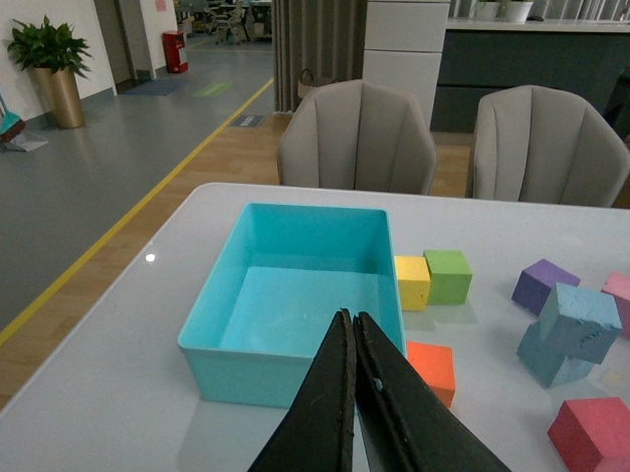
which one is more distant the point at x=365, y=180 or the white worktop at x=133, y=396

The point at x=365, y=180 is further away.

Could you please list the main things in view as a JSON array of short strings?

["white table", "teal bin", "coloured blocks", "grey chairs", "potted plant", "black gripper fingers", "yellow floor line"]

Length of the straight line joining the point at x=117, y=298 and the white worktop at x=133, y=396?

My estimate is 0.197 m.

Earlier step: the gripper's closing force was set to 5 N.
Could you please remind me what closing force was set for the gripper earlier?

5 N

Need to know if the point at x=379, y=109 is further from the camera than the point at x=117, y=298.

yes

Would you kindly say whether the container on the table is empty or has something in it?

The container is empty.

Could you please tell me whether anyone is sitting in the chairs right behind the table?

No, they're unoccupied.

Estimate how far the point at x=236, y=303 lies from the point at x=365, y=180 in the physical scene.

Around 0.714 m.

